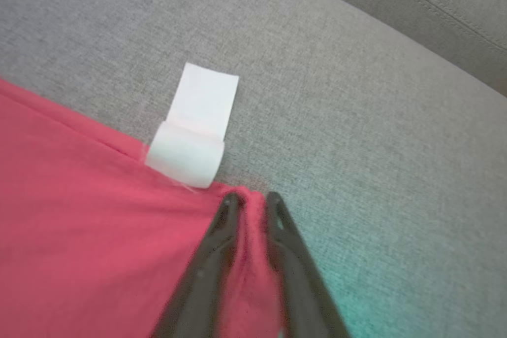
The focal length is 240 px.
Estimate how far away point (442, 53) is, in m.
0.257
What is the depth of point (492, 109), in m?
0.163
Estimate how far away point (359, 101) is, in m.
0.129
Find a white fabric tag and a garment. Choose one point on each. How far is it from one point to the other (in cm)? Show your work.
White fabric tag: at (185, 152), depth ≈ 8.9 cm
Garment: at (69, 230), depth ≈ 7.9 cm
Difference across the image ≈ 4.5 cm
Depth difference = 8.9 - 7.9 = 1.0 cm
Total distance = √(difference across the image² + depth difference²) = √(4.5² + 1.0²) = 4.6 cm
